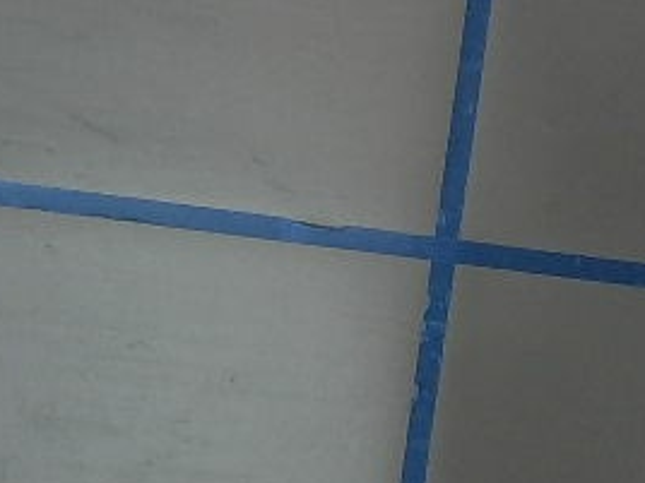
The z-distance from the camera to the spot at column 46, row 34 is 452mm.
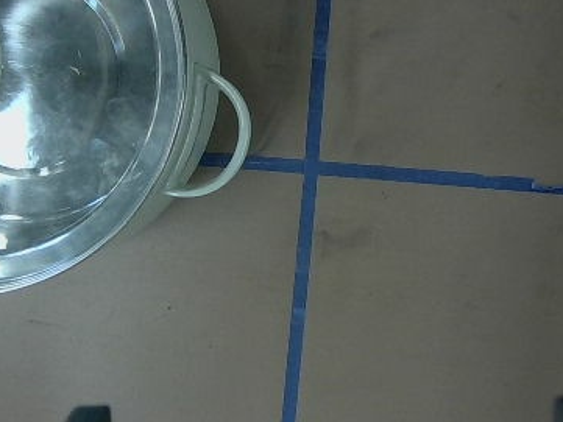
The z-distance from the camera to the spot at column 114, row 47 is 411mm.
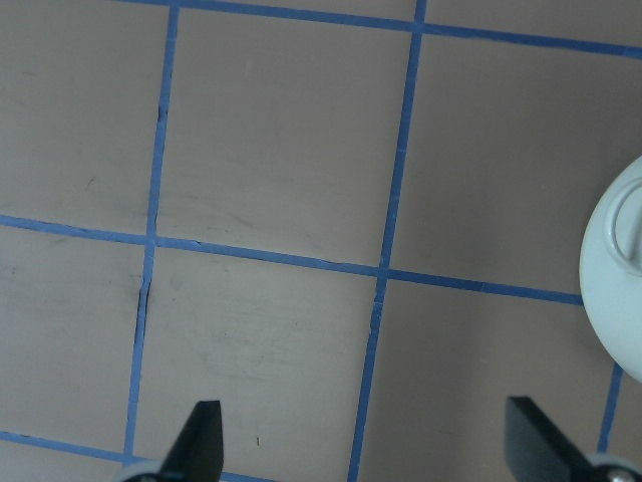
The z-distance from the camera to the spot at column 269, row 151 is 464mm.
